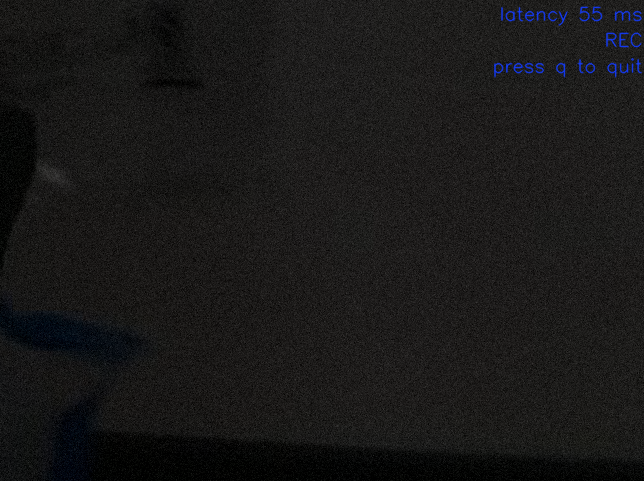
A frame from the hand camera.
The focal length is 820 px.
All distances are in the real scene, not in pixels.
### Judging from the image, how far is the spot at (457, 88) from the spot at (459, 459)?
218 mm

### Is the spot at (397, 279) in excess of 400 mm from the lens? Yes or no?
yes

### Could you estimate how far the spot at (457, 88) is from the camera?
500 mm

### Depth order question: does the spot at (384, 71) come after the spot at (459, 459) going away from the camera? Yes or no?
no

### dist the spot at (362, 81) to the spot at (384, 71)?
15 mm

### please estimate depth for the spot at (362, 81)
503 mm

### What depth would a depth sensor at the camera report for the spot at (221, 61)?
504 mm

